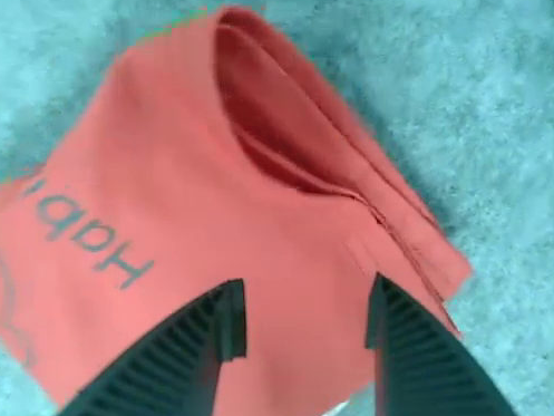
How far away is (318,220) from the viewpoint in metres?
0.203

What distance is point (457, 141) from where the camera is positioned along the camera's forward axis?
20.0 cm

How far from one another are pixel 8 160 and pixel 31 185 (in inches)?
0.62

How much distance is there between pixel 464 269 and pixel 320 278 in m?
0.061

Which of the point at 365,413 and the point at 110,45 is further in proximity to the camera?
the point at 365,413

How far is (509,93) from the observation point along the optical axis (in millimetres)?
194

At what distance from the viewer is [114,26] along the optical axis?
0.188m

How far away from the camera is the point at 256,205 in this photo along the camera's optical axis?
20.2cm

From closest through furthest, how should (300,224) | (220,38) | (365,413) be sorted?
(220,38) < (300,224) < (365,413)

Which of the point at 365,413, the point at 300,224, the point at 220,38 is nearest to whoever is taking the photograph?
the point at 220,38

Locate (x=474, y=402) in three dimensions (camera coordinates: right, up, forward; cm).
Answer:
(3.3, -3.2, 8.4)

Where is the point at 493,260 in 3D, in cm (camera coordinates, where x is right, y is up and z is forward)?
(9.2, -2.2, 21.4)

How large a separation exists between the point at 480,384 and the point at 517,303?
0.149 m

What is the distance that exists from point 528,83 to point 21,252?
0.688 ft

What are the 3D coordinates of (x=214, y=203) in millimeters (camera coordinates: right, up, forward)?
(-25, 2, 201)

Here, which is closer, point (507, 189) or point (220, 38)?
point (220, 38)

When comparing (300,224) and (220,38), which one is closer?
(220,38)

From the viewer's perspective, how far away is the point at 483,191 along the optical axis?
0.206 metres

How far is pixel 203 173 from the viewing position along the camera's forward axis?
0.198 meters

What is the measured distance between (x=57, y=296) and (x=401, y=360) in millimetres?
158

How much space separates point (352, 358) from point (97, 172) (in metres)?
0.131

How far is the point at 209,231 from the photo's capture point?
20.4 cm

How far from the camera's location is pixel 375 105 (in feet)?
0.642
